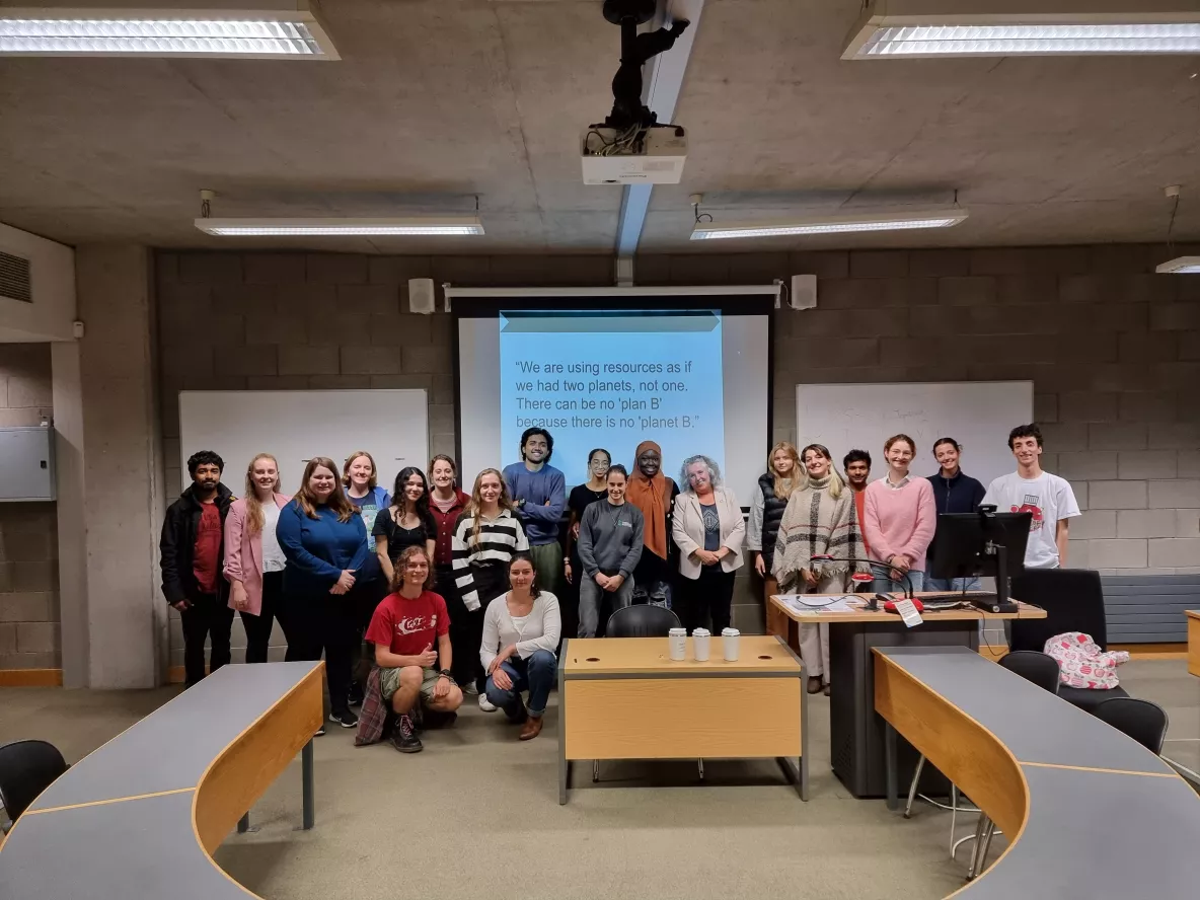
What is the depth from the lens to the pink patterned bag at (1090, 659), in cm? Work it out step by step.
Edges: (1044, 653), (1128, 653)
Real span across the line of sight ≈ 35.8 cm
Apparent span = 1128 − 1044 = 84 px
Focal length ≈ 770 px
Depth = focal length × real span / apparent span = 770 × 35.8 / 84 = 328.2 cm
